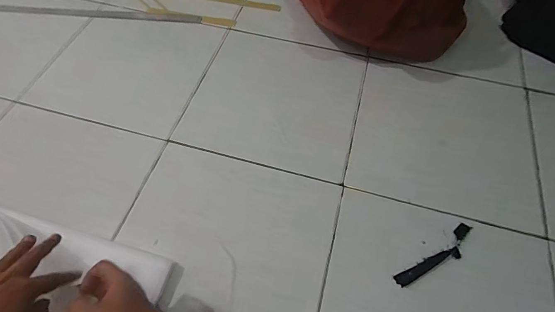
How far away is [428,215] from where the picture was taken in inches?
24.46

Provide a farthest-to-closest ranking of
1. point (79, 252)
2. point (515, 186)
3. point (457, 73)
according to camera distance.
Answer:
1. point (457, 73)
2. point (515, 186)
3. point (79, 252)

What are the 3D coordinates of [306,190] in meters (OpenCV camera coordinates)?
(0.061, 0.071, 0.669)

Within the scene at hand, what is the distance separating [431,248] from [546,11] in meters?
0.838

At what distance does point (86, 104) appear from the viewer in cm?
81.4

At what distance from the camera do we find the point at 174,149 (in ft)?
2.268

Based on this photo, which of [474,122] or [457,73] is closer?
[474,122]

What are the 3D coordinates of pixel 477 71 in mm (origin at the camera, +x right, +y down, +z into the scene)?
(505, -215, 817)

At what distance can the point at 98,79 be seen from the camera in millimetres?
848

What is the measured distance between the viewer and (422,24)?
0.726m

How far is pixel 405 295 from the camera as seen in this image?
572mm

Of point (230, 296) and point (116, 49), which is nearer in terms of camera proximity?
point (230, 296)

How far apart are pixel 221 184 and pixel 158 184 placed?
128mm

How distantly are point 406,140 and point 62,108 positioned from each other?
2.797 feet

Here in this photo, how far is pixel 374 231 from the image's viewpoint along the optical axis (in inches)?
24.20

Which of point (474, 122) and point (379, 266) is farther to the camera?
point (474, 122)

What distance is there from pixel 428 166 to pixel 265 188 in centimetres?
37.8

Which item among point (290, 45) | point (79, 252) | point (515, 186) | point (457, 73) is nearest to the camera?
point (79, 252)

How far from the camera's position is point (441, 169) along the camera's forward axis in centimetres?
71.0

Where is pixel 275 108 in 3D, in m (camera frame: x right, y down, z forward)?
(-0.005, -0.118, 0.803)

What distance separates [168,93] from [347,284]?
652 mm

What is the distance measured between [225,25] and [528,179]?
824mm

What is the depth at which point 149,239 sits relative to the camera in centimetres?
61.9
